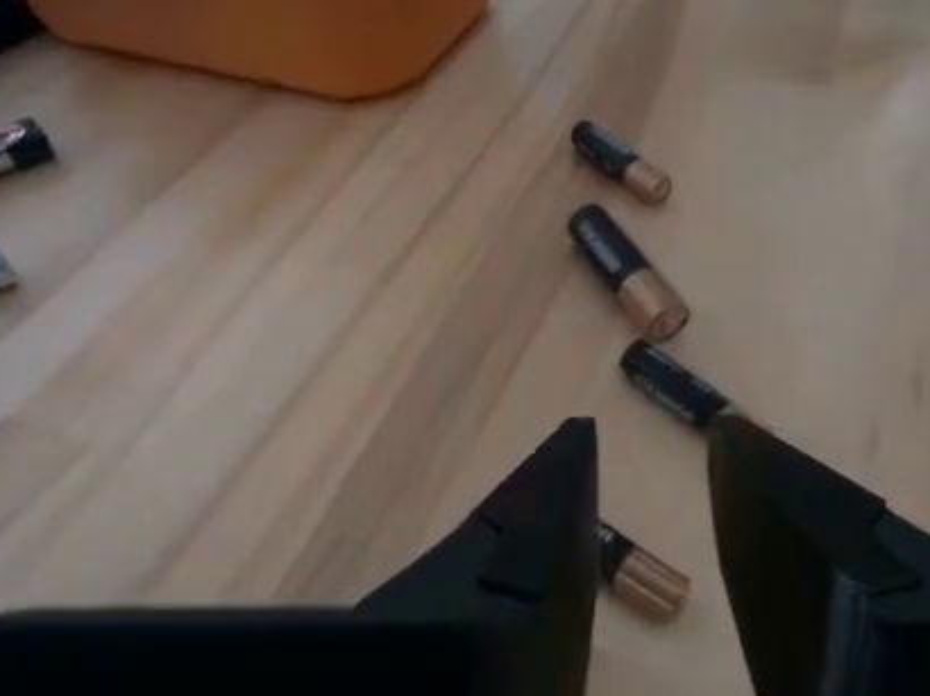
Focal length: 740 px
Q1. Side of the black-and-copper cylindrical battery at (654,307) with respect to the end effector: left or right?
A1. Right.

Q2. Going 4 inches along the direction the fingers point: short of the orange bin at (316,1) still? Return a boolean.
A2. True

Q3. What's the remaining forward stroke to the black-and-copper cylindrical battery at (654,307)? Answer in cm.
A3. 9.2 centimeters.

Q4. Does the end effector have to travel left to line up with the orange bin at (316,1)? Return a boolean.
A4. True

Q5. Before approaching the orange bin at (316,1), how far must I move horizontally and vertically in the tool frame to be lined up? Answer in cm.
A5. Left: 9.8 centimeters / up: 7.4 centimeters.

